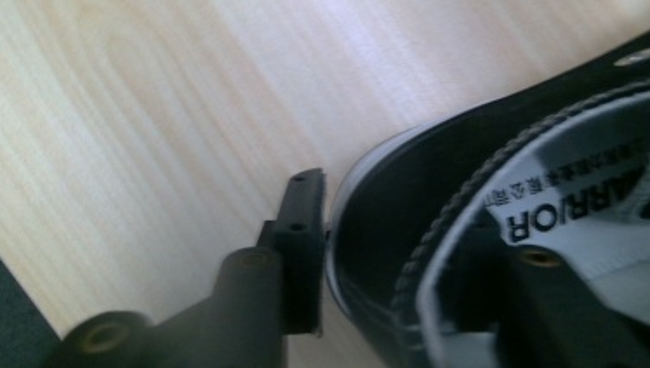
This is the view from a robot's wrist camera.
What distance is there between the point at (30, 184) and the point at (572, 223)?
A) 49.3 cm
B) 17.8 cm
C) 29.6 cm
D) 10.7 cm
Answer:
B)
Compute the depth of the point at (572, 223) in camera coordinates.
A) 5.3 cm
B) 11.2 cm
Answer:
B)
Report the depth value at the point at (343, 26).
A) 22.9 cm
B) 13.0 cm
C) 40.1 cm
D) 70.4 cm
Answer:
B)
